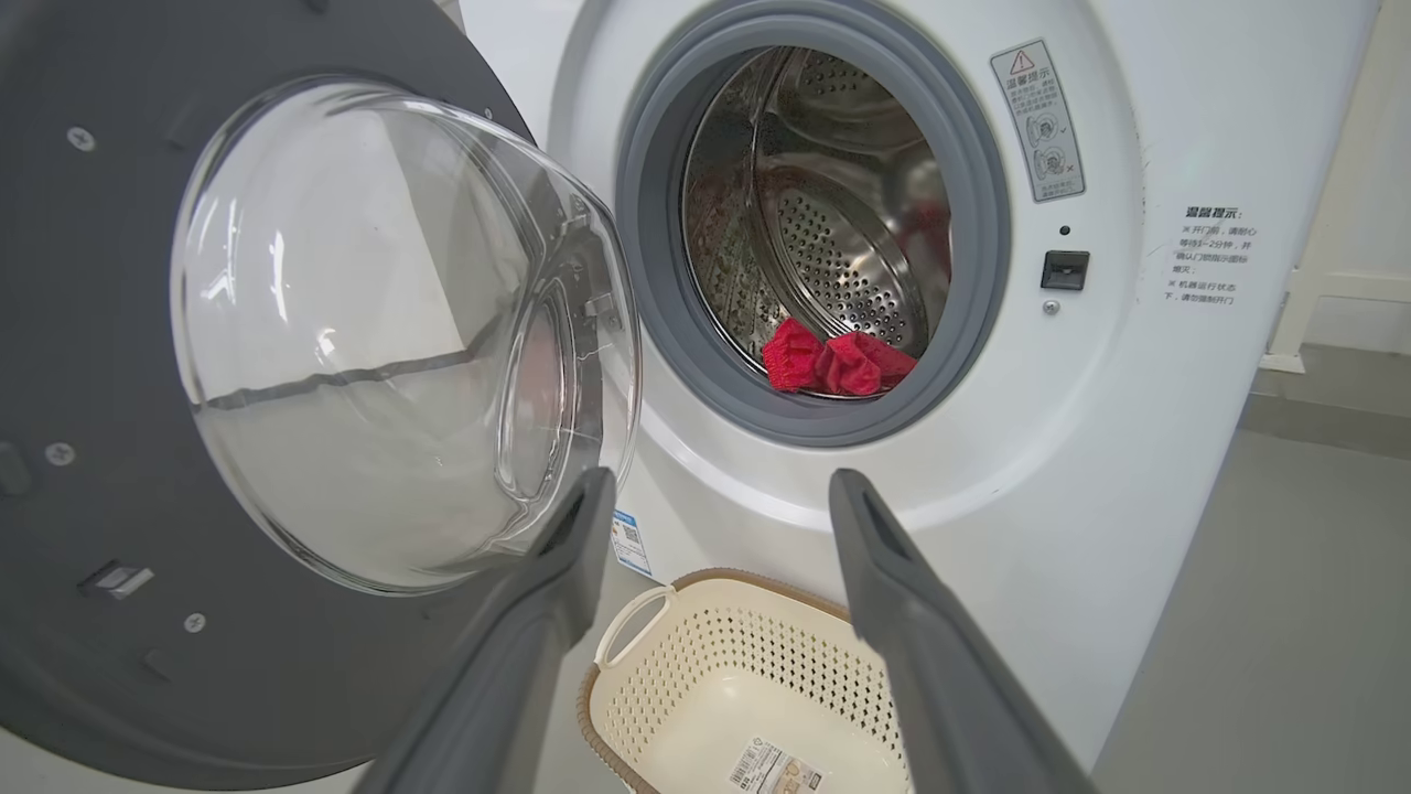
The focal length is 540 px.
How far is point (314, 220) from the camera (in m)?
0.224
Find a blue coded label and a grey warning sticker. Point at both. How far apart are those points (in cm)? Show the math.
Blue coded label: pixel (629, 542), depth: about 75.3 cm
Grey warning sticker: pixel (1036, 118), depth: about 28.3 cm
Gap across the image: about 42.1 cm
Depth gap = 75.3 - 28.3 = 47.0 cm
Total distance = sqrt(gap across the image^2 + depth gap^2) = sqrt(42.1^2 + 47.0^2) = 63.1 cm
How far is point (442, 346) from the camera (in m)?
0.265
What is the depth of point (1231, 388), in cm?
27.0
